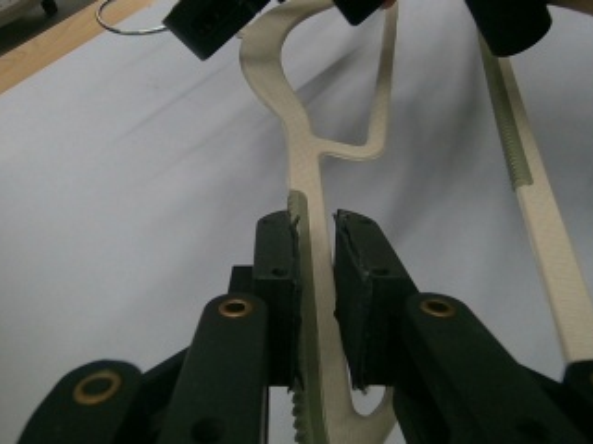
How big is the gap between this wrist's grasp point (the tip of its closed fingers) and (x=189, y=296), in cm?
10.2

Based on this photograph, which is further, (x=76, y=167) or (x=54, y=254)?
(x=76, y=167)

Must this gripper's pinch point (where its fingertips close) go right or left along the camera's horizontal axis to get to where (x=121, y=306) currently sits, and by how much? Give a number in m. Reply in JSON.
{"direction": "left", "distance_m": 0.091}

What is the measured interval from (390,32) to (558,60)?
99 mm

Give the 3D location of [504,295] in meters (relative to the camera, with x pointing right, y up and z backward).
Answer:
(0.089, -0.032, -0.178)

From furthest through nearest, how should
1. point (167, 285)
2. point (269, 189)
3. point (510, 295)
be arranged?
point (269, 189), point (167, 285), point (510, 295)

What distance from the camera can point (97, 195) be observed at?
23.5 cm

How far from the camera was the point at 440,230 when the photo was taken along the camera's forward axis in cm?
19.7

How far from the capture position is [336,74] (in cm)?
26.0

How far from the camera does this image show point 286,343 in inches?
3.13

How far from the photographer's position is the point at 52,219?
23.0cm

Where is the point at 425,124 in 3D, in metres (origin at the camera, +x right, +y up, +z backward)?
(0.072, 0.055, -0.231)

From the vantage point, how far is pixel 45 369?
0.184m

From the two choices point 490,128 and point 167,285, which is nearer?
point 167,285

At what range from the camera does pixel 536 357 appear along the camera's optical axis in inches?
6.44

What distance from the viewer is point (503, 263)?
0.185 meters

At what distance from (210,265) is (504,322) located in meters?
0.135

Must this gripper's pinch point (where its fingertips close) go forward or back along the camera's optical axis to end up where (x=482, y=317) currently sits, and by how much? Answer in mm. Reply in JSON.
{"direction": "forward", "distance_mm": 61}

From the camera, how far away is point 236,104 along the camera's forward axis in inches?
10.18

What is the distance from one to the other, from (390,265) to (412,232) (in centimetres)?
12.2

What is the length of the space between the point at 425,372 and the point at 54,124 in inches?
11.66

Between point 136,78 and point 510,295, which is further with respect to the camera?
point 136,78

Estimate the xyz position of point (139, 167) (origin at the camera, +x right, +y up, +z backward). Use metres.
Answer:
(-0.096, 0.034, -0.241)

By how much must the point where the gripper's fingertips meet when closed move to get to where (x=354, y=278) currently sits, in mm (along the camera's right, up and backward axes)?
(9, -4, 30)

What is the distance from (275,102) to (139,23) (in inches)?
9.22

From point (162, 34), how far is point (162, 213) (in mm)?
171

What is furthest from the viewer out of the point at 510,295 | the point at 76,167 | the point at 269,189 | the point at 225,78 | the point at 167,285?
the point at 225,78
